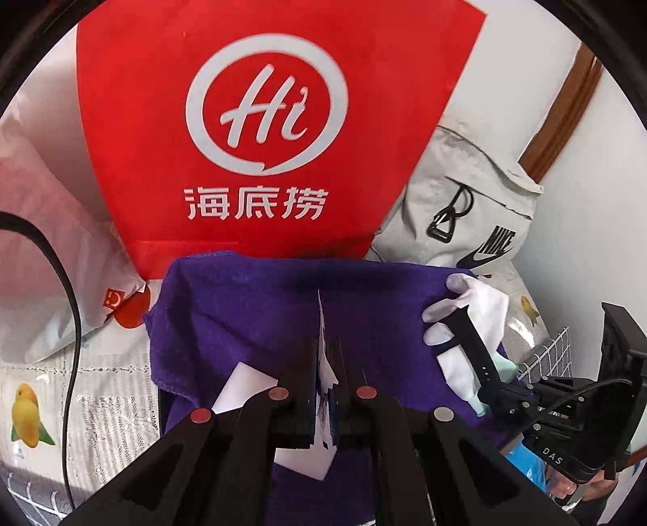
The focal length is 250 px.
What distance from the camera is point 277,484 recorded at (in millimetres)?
127

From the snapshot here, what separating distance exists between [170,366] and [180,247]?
0.300 ft

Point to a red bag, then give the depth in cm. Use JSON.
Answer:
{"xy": [267, 121], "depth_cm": 11.0}

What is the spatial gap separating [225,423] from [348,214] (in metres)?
0.163

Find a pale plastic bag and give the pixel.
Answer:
[34,290]

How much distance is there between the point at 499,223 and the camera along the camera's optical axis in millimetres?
246

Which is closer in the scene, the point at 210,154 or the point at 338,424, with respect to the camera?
the point at 338,424

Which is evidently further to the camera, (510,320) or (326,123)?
(510,320)

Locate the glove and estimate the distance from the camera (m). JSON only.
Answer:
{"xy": [477, 312], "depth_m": 0.195}

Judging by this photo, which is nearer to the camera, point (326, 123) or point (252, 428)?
point (252, 428)

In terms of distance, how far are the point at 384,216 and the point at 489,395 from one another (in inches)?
7.31

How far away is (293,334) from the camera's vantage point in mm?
204

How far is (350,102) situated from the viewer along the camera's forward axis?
0.358ft

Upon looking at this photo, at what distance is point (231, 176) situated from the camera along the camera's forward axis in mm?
134

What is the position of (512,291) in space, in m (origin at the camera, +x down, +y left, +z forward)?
(0.021, -0.361, 0.362)

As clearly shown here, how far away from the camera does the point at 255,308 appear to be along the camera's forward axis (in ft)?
0.664

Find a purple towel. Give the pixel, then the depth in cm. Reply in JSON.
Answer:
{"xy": [259, 320], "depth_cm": 20.1}

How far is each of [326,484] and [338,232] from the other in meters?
0.197

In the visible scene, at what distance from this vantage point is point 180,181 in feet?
0.412

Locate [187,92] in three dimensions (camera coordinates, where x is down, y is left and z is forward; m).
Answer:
(-0.092, 0.065, 0.082)

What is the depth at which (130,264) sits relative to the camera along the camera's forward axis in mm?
186
